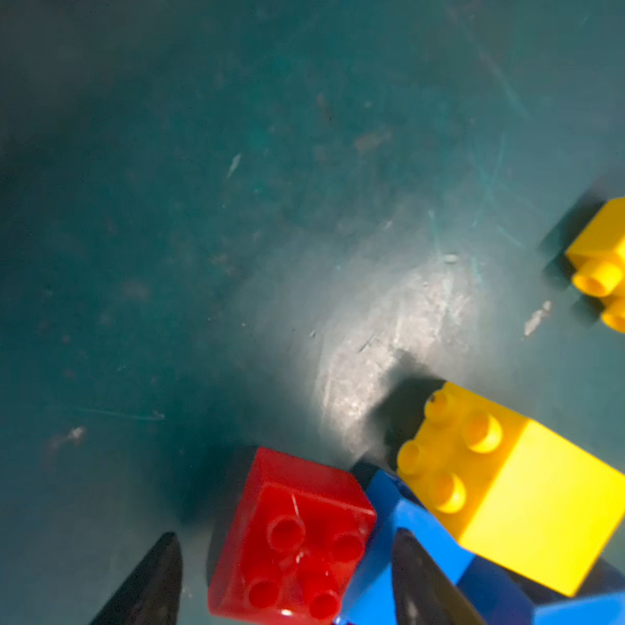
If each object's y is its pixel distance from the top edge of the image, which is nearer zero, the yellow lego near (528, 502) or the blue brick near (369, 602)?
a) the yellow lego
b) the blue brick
a

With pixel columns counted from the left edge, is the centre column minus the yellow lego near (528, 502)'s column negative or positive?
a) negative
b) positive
a

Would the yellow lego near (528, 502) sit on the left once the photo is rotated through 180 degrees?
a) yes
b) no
a

